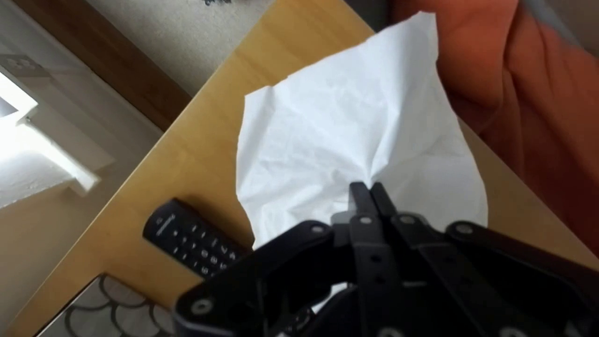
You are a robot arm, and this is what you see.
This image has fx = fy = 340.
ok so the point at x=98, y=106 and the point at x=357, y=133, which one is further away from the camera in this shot The point at x=98, y=106.
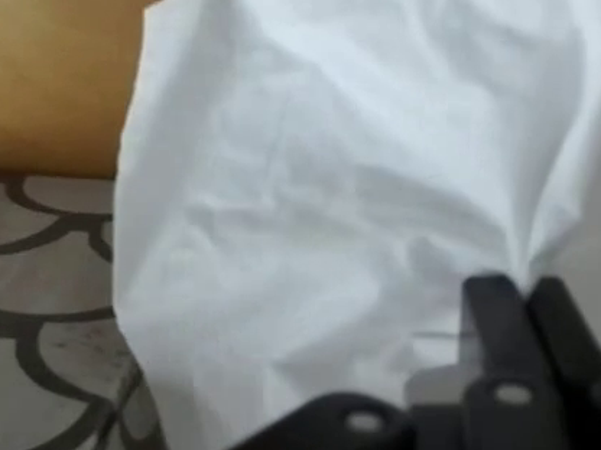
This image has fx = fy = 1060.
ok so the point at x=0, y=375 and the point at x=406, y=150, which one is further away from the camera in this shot The point at x=0, y=375.
